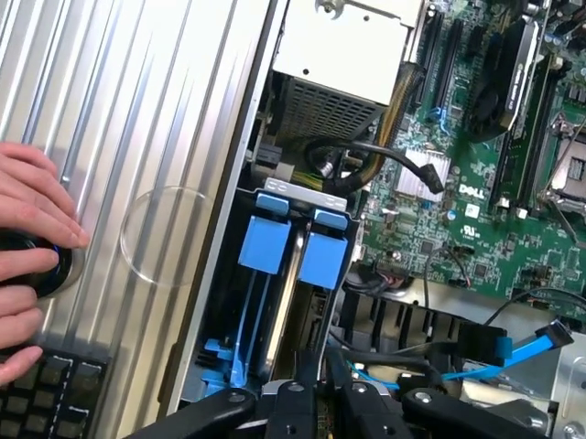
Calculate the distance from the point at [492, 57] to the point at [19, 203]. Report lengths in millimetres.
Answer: Approximately 406 mm.
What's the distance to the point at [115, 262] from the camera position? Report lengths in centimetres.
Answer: Somewhere near 33.8 cm.
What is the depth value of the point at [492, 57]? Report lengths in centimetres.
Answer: Approximately 31.8 cm.
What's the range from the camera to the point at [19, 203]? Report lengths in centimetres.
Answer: 26.2 cm or so.
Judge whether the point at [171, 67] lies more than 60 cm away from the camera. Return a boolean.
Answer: False
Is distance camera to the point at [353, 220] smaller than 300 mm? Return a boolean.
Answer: True
